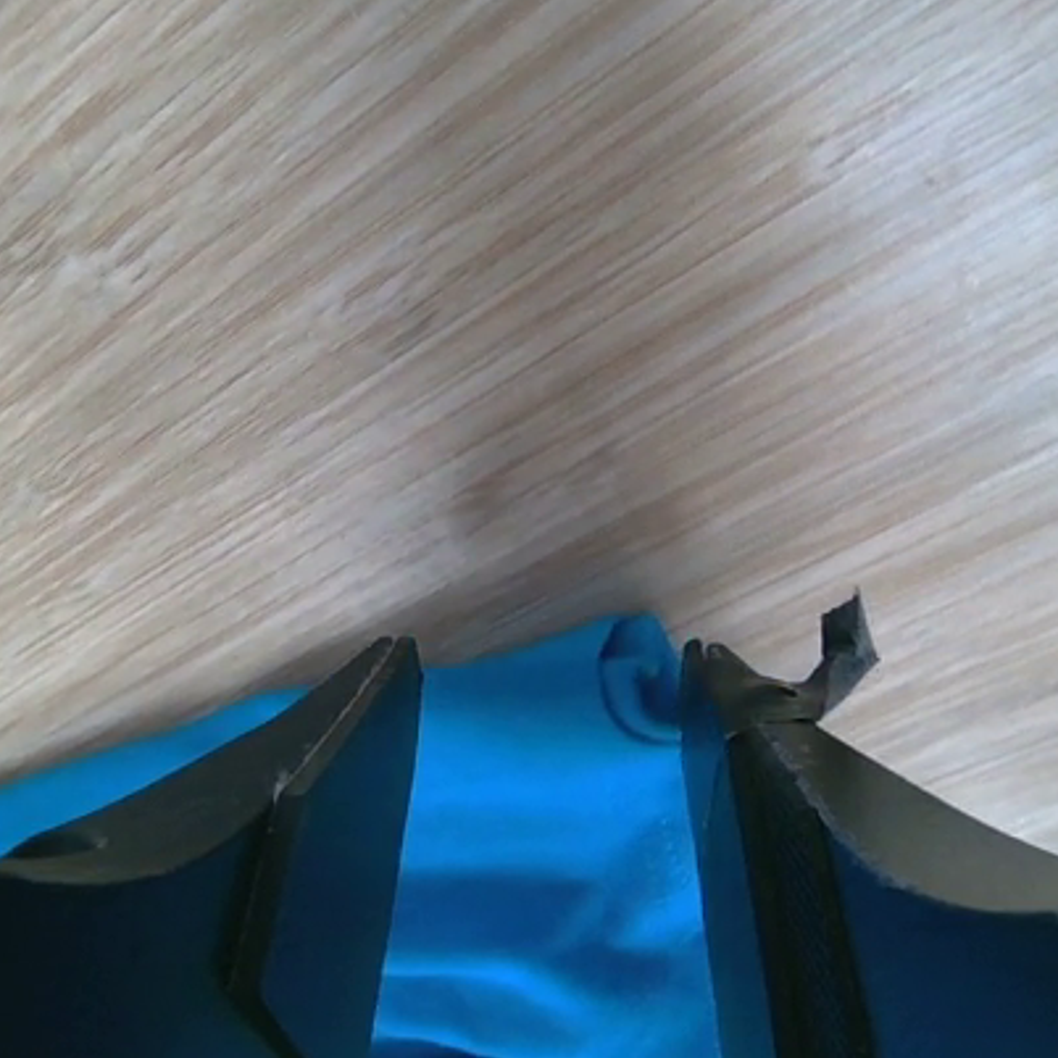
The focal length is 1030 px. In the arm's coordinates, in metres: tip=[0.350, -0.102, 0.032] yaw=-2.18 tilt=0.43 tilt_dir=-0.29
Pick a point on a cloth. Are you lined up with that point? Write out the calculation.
Cloth: at (546, 1040)
Going straight down, the gripper lands at: (563, 601)
Gap right in the picture ≈ -0.002 m
Gap up in the picture ≈ -0.097 m
Picture right, in the arm's axes = (cos(yaw), sin(yaw)) = (cos(-2.18), sin(-2.18)) = (-0.572, -0.820)
Picture up, in the arm's axes = (-sin(yaw), cos(yaw)) = (0.820, -0.572)
Move = gap right * picture right + gap up * picture up = -0.002 * (-0.572, -0.820) + (-0.097) * (0.820, -0.572) = (-0.078, 0.057) m
Goal = tip + move = (0.350, -0.102) + (-0.078, 0.057) = (0.272, -0.045) m
Distance to move = sqrt((-0.078)^2 + 0.057^2) = 0.097 m
Lined up (within 0.02 m)? 0.097 >= 0.02, so no
